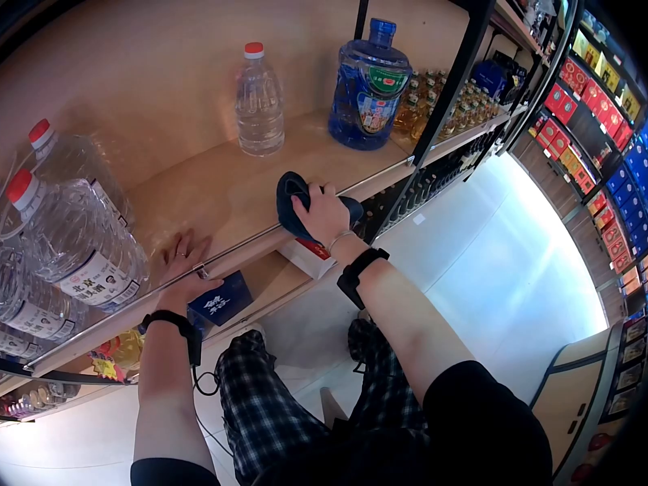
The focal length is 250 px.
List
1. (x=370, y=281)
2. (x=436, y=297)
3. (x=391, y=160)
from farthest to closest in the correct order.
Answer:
(x=436, y=297), (x=391, y=160), (x=370, y=281)

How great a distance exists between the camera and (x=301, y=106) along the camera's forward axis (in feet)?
2.22

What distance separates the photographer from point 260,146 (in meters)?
0.58

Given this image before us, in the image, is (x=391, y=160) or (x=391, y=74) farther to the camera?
(x=391, y=160)

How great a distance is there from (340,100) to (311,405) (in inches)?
43.38

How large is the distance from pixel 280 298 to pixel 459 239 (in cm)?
134.3

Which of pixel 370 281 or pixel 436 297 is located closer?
pixel 370 281

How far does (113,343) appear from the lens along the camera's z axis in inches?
19.54

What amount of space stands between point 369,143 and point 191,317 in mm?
805

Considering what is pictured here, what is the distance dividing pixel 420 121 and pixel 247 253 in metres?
0.61

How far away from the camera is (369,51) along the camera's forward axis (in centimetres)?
43.7

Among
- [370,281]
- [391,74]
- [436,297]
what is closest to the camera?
[370,281]

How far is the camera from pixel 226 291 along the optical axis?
690 mm

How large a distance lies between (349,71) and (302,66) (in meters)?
0.16

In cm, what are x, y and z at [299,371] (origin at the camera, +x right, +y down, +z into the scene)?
(-9.8, 57.0, 100.0)

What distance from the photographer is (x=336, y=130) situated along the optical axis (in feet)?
2.05

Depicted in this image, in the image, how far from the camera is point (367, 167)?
1.955 feet

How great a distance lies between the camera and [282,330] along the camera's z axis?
1047 millimetres

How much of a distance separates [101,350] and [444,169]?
1874 millimetres

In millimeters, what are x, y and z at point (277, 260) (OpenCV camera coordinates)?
(-193, 74, 1032)

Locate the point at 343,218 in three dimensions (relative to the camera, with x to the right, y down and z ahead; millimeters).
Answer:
(35, -43, 443)

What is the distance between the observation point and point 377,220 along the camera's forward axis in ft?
3.41
